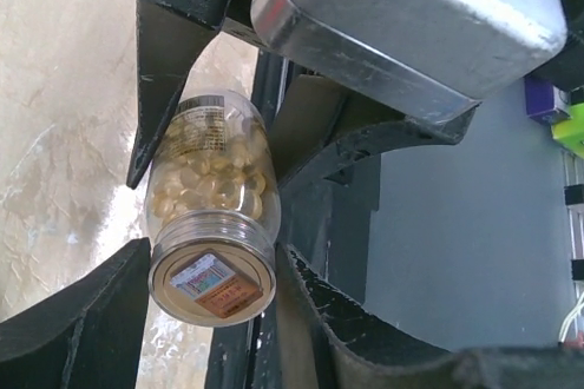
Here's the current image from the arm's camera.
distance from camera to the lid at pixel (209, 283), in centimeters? 14.4 centimeters
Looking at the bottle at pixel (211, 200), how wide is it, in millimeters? 48 millimeters
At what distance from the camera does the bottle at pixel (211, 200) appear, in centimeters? 15.0 centimeters
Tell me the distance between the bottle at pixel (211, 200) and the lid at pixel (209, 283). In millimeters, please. 26 millimeters
